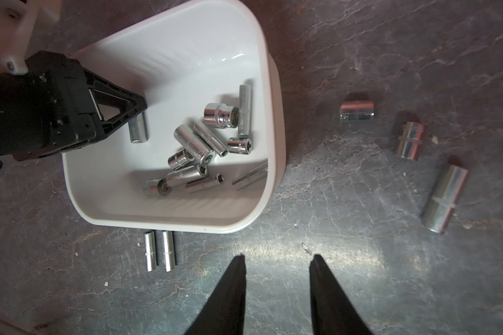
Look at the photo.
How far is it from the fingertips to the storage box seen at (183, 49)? I'd put it at 198 mm.
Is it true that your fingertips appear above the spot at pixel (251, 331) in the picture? Yes.
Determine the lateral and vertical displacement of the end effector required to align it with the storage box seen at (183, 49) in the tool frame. Move 90 mm left and 85 mm up.
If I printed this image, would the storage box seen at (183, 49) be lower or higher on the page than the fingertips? The storage box seen at (183, 49) is higher in the image.
